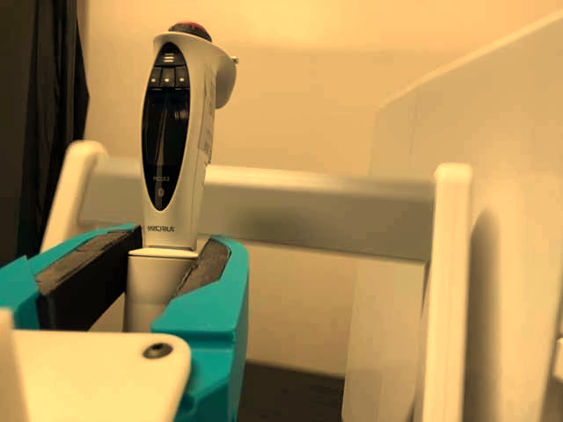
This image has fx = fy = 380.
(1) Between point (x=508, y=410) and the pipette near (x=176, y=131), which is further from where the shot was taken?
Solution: Point (x=508, y=410).
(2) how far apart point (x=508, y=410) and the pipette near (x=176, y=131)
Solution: Around 228 millimetres.
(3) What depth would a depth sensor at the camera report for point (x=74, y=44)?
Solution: Around 975 millimetres.
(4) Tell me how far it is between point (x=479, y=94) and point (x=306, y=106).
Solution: Around 657 millimetres.
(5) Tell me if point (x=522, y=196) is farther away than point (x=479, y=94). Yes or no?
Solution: No.
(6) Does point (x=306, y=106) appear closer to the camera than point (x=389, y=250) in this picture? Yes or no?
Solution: No.
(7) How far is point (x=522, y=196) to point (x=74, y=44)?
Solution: Around 1081 millimetres.
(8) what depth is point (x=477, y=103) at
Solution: Around 271 millimetres.
